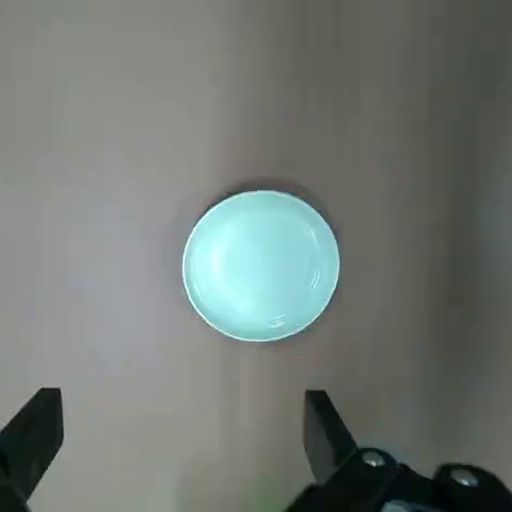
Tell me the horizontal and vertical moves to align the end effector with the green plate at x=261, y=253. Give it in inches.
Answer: It needs 2.8 inches right and 0.5 inches up.
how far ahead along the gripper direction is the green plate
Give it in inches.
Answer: Approx. 15.4 inches.
